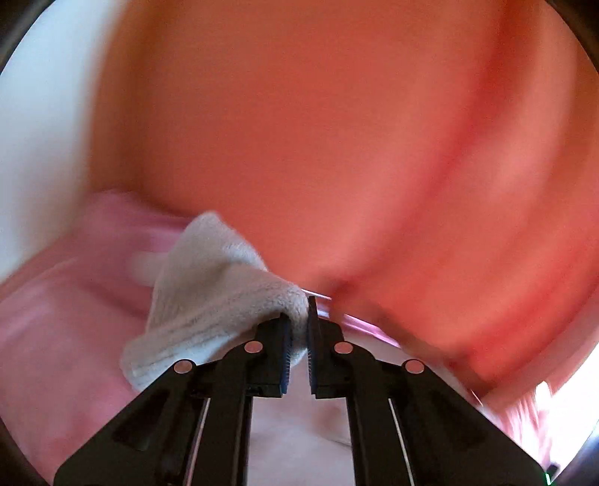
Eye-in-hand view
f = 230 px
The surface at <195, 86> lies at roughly 18 centimetres from the camera.
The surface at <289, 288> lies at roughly 9 centimetres from the camera.
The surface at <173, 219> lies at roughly 29 centimetres from the camera.
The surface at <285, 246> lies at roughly 28 centimetres from the camera.
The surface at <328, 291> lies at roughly 32 centimetres from the camera.
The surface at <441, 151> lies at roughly 18 centimetres from the camera.
